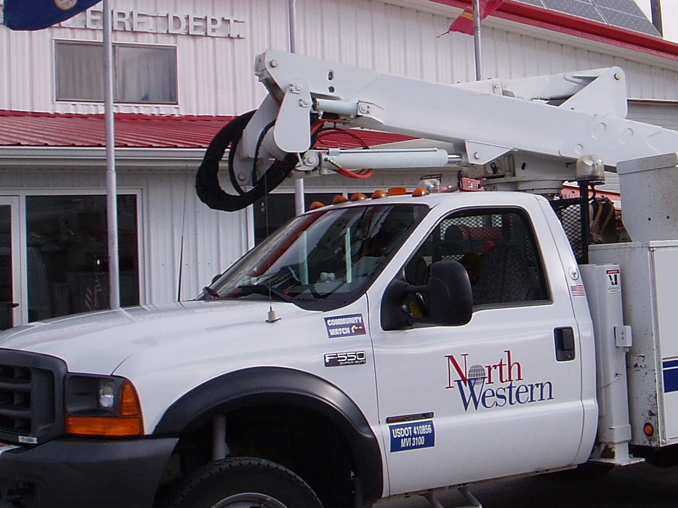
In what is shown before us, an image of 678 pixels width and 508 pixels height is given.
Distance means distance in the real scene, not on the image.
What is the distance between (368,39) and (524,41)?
247cm

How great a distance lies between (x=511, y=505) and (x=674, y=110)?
994cm

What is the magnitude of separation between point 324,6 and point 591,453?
28.4 ft

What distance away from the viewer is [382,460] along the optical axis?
5312 millimetres

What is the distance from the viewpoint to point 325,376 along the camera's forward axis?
522cm

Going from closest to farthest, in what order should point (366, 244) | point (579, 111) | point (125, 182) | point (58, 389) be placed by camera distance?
point (58, 389), point (366, 244), point (579, 111), point (125, 182)

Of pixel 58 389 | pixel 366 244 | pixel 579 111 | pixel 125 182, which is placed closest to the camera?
pixel 58 389

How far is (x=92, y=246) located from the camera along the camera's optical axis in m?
11.0

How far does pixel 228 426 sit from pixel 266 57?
2.07 m

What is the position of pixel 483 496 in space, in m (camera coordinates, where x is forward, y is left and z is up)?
(7.91, -1.07, -1.80)

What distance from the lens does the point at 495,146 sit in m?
6.67

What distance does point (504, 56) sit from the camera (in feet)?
47.4

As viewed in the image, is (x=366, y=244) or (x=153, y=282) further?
(x=153, y=282)

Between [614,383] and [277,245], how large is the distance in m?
2.15

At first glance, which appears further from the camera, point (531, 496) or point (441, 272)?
point (531, 496)

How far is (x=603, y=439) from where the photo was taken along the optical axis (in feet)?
19.9

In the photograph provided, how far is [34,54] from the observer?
39.8 ft

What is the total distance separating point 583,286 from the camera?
6.11m

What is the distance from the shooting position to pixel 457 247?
19.3 feet

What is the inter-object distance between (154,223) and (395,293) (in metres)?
6.15

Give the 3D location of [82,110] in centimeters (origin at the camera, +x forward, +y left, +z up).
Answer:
(1227, 291, 164)

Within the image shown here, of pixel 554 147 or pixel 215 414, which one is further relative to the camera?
pixel 554 147

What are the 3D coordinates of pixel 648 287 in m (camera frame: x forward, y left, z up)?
(6.00, -1.79, -0.20)
